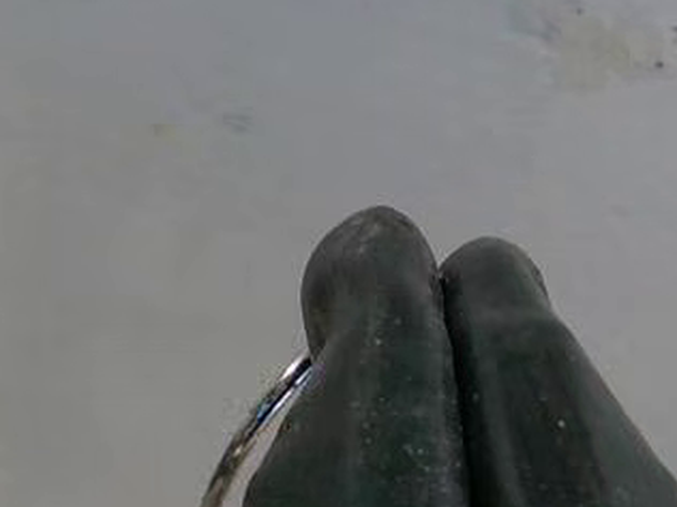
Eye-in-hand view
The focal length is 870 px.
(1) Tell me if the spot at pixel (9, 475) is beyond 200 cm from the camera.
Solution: No
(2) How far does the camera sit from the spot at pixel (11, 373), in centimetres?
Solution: 86.4
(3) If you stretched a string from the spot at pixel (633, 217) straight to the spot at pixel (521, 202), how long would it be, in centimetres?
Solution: 8.4
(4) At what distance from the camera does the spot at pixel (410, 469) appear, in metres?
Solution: 0.060
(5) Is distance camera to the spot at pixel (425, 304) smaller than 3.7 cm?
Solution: No
